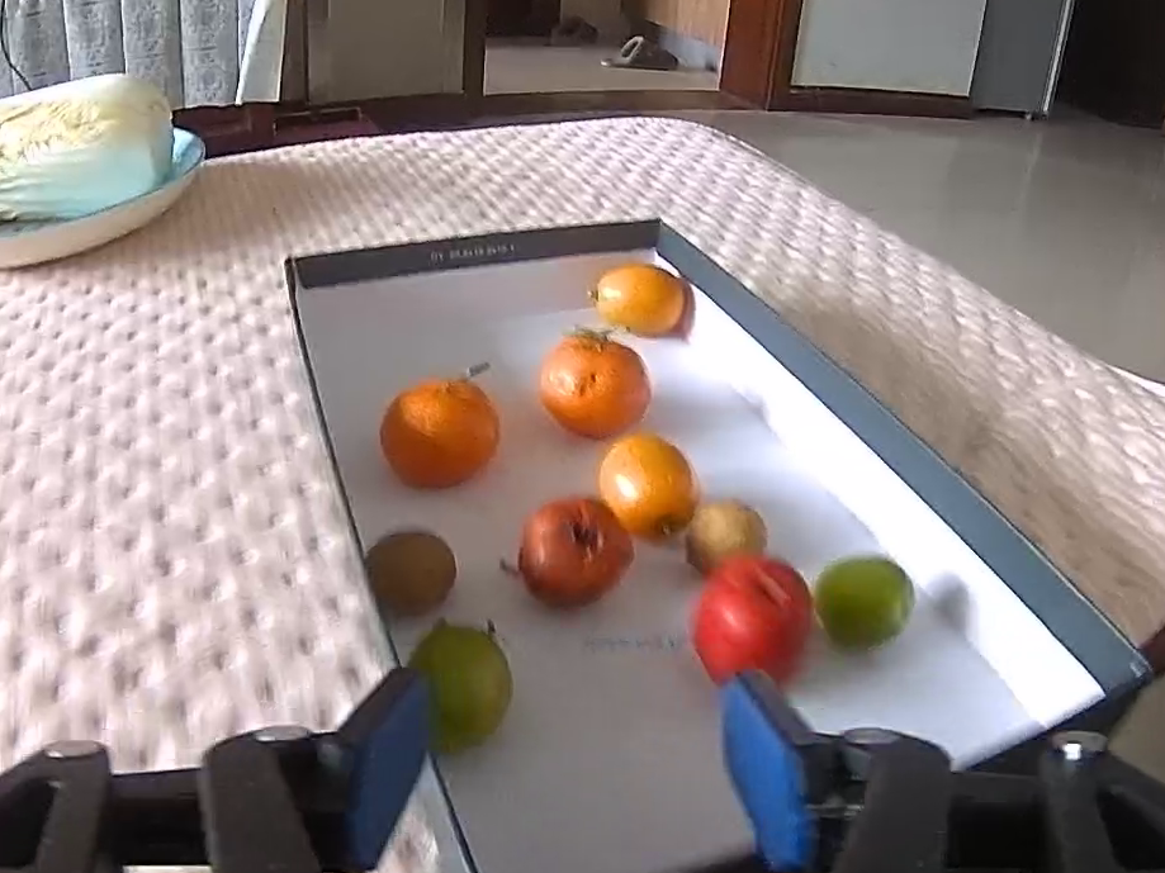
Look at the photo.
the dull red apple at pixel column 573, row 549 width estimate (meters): 0.031
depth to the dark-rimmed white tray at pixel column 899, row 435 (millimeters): 292
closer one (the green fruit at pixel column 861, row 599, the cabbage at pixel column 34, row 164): green fruit
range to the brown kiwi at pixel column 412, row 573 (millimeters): 258
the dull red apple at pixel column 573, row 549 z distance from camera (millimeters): 255
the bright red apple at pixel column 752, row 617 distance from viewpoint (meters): 0.235
